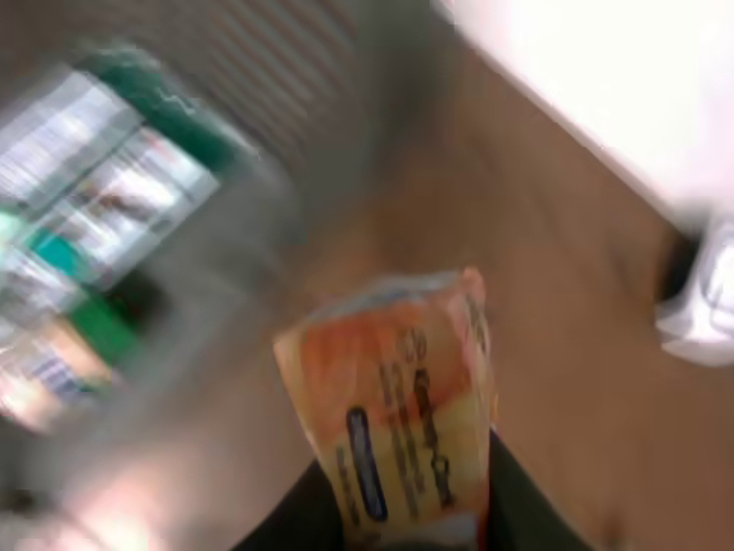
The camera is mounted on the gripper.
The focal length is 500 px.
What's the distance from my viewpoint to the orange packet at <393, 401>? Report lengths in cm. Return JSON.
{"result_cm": 6.4}
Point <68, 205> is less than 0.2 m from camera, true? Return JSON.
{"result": false}
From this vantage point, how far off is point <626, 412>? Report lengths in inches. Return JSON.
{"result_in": 20.5}
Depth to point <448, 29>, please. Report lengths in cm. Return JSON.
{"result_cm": 56.7}
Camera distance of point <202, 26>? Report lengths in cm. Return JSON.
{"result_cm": 48.4}
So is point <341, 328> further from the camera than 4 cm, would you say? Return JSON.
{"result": true}
